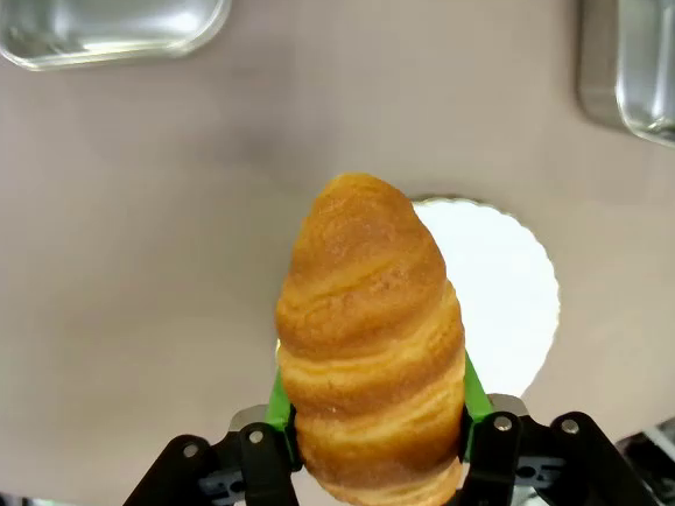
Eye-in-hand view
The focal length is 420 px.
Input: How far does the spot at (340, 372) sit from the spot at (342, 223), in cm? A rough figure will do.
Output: 4 cm
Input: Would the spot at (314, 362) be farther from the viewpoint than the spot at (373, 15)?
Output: No
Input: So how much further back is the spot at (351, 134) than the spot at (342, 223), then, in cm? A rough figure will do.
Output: 15 cm
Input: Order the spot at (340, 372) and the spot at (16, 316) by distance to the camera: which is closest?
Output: The spot at (340, 372)
